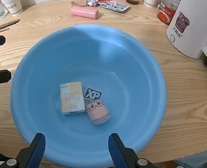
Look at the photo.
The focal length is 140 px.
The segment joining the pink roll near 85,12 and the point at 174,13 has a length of 31 centimetres.
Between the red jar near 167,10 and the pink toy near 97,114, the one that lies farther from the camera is the red jar.
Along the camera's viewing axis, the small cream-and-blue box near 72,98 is 25 centimetres out.
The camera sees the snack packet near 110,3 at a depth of 46 centimetres.
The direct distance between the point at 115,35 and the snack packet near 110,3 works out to 28 centimetres.
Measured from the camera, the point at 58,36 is 24 centimetres away.
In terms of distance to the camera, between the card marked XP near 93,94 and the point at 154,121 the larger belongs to the card marked XP near 93,94.
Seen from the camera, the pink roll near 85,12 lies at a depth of 40 centimetres.
